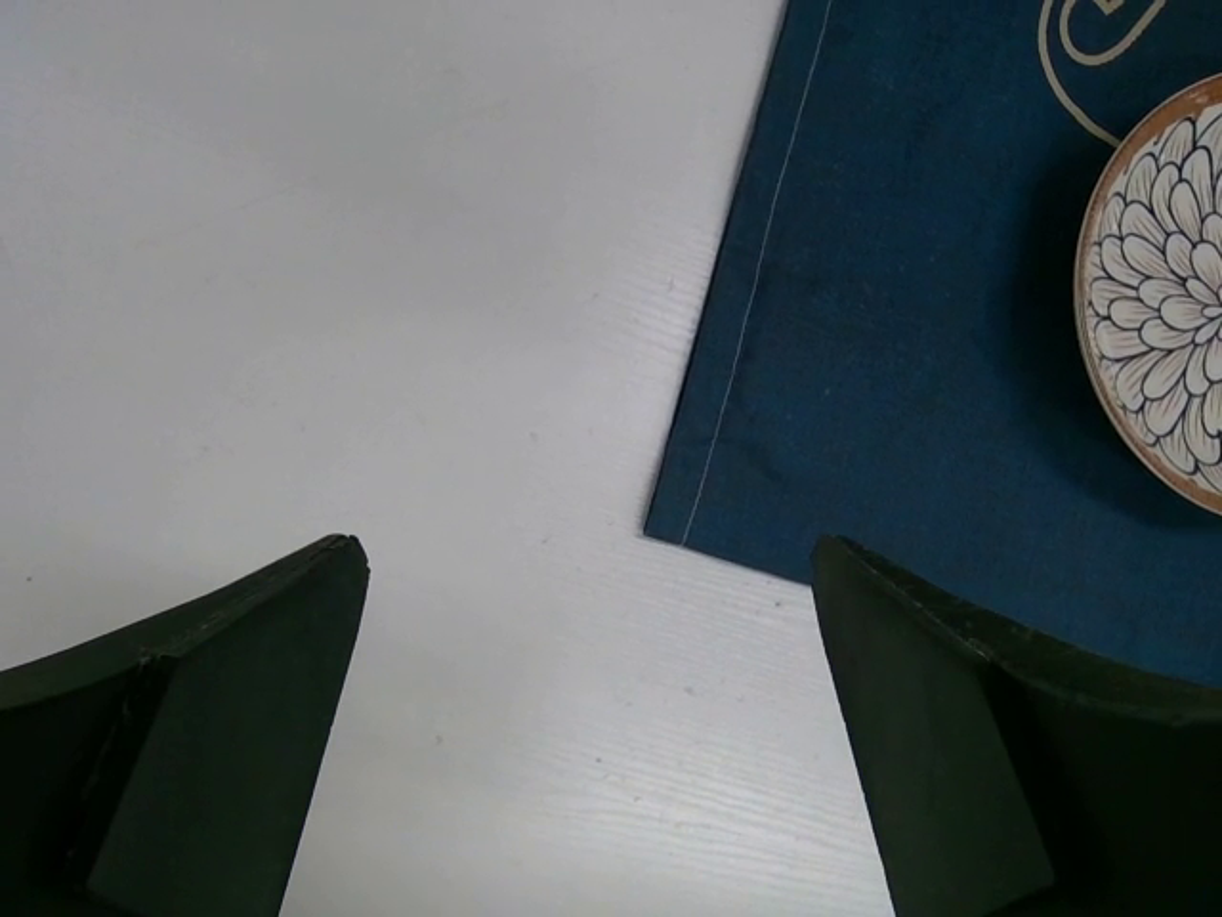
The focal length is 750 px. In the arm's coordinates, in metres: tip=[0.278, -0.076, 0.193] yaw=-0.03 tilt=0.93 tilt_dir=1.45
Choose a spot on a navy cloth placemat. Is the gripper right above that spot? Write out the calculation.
Navy cloth placemat: pixel (888, 392)
Going straight down, the gripper lands at: (553, 520)
Gap right in the picture ≈ 0.155 m
Gap up in the picture ≈ 0.058 m
Picture right, in the arm's axes = (cos(yaw), sin(yaw)) = (cos(-0.03), sin(-0.03)) = (1.000, -0.030)
Picture up, in the arm's axes = (-sin(yaw), cos(yaw)) = (0.030, 1.000)
Move = gap right * picture right + gap up * picture up = 0.155 * (1.000, -0.030) + 0.058 * (0.030, 1.000) = (0.157, 0.053) m
Goal = tip + move = (0.278, -0.076) + (0.157, 0.053) = (0.435, -0.023) m
Distance to move = sqrt(0.157^2 + 0.053^2) = 0.166 m
Lined up (within 0.02 m)? 0.166 >= 0.02, so no
